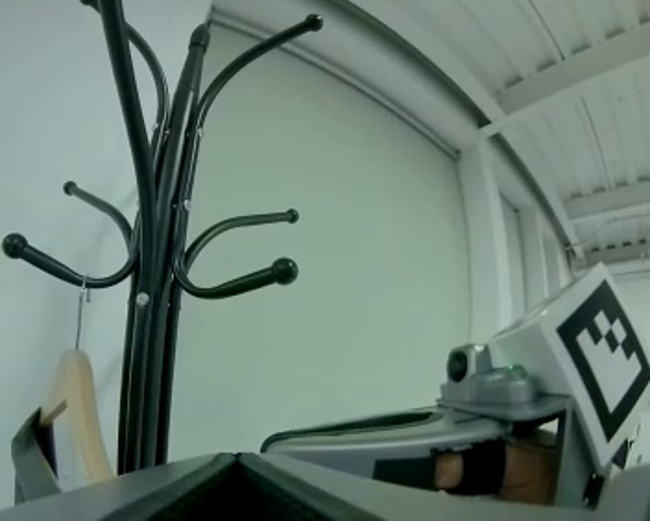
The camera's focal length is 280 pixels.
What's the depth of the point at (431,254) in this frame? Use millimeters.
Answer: About 1383 mm
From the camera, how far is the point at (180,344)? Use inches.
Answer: About 23.7 in
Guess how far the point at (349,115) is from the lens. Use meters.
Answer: About 1.261 m
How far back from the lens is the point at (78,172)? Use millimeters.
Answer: About 417 mm
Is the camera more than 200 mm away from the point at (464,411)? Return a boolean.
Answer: False
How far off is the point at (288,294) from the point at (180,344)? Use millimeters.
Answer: About 357 mm
